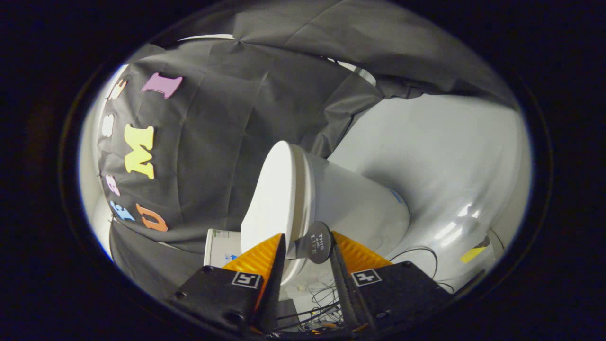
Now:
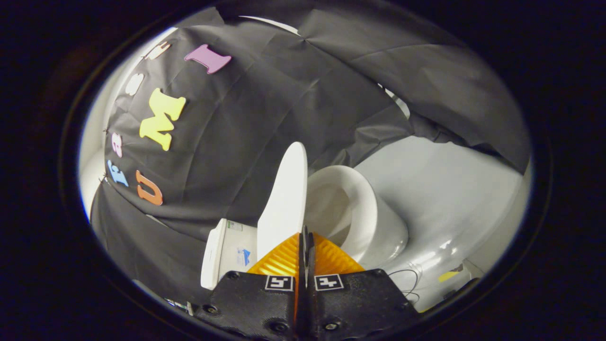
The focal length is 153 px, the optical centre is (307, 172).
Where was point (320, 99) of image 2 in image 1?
[276, 90]
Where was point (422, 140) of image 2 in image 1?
[394, 101]
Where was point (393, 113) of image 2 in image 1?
[354, 81]
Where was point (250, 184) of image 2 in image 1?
[238, 192]
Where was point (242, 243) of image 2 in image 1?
[230, 249]
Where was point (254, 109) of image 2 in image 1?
[216, 118]
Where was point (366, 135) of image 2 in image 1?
[336, 112]
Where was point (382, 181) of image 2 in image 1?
[366, 156]
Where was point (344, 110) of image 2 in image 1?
[303, 94]
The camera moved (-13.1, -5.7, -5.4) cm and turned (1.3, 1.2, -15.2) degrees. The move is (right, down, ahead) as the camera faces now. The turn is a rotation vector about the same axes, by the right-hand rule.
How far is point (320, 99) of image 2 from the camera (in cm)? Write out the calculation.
Match in image 1: (276, 90)
Lens distortion: too large to triangulate
Depth by eye ≈ 82.1 cm
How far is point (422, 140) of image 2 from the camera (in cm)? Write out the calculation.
Match in image 1: (394, 101)
Lens distortion: too large to triangulate
Depth by eye ≈ 67.4 cm
